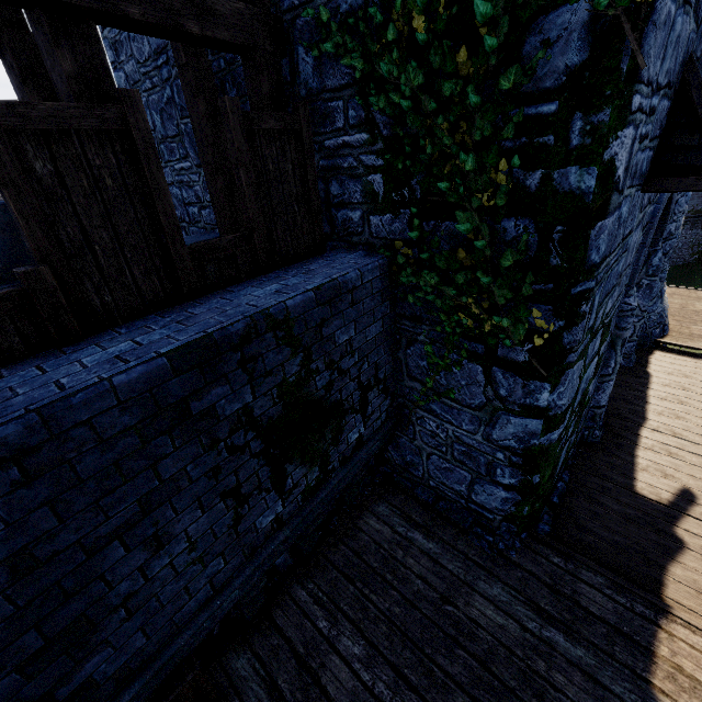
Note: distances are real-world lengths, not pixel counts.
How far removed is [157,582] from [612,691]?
4643mm

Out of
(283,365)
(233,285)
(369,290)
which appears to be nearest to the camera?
(283,365)

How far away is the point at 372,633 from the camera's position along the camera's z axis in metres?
4.25

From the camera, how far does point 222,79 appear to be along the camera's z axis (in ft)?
17.5

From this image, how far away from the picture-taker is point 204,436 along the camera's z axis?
113 inches

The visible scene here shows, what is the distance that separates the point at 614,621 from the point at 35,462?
19.5 ft

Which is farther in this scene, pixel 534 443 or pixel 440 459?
pixel 440 459

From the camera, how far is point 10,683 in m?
2.17

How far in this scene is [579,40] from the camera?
2551 mm

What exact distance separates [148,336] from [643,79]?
430cm

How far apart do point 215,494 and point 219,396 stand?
0.91m

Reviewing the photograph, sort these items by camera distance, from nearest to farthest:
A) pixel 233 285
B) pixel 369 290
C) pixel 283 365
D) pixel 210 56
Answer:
pixel 283 365 → pixel 233 285 → pixel 369 290 → pixel 210 56

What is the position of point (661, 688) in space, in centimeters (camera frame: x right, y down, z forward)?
(320, 347, 361)

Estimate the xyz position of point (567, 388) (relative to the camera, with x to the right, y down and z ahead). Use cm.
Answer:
(248, 43, 402)

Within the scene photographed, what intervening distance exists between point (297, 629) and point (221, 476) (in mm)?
2707

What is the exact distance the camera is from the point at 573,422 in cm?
527

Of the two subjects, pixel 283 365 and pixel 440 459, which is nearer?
pixel 283 365

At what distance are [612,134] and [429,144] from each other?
4.84 ft

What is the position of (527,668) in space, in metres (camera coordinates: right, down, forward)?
(1.92, 3.47, 3.84)

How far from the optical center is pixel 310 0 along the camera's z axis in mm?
3844

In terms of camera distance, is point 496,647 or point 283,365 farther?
point 496,647

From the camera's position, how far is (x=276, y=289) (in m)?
3.57

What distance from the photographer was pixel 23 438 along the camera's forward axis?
1939 mm
